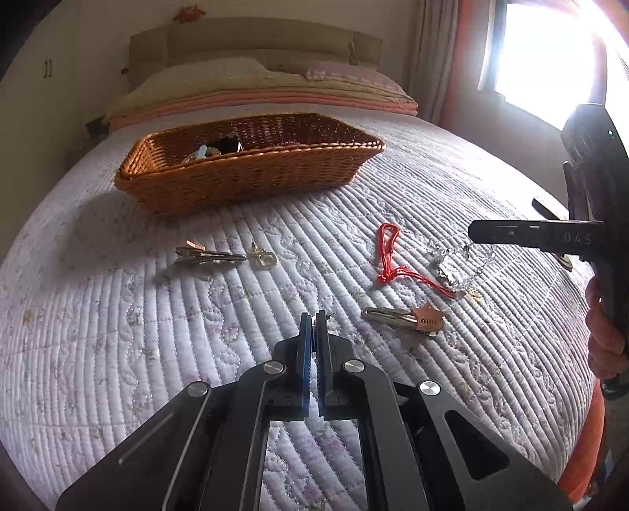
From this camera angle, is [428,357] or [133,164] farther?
[133,164]

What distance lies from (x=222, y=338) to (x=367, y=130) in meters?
0.657

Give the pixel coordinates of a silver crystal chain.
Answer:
(456, 251)

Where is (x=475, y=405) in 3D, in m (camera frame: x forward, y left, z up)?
(0.107, -0.102, -0.092)

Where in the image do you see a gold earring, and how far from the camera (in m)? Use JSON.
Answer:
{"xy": [263, 258], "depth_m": 0.185}

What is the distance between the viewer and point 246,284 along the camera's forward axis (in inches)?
6.46

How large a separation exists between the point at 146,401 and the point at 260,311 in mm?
94

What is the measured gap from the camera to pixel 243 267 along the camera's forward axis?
0.175m

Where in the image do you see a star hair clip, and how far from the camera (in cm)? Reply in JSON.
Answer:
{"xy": [413, 318], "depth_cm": 15.1}

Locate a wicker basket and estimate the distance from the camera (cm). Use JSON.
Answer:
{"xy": [251, 184], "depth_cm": 22.2}

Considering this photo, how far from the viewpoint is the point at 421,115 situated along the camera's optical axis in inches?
67.08

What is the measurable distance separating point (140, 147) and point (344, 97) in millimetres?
1180

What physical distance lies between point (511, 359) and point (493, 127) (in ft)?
6.311

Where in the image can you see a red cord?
[388,251]

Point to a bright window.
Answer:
[550, 59]

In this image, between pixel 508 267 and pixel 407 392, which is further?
pixel 508 267

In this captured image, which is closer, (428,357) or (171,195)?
(428,357)

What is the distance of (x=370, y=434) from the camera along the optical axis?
1.91 inches

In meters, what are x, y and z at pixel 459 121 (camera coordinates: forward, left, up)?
(1.462, -1.172, 1.125)

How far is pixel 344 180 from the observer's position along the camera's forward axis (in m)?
0.282

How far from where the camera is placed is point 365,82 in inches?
42.41

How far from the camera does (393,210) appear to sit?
0.264 meters

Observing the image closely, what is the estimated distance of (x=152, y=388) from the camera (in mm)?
99
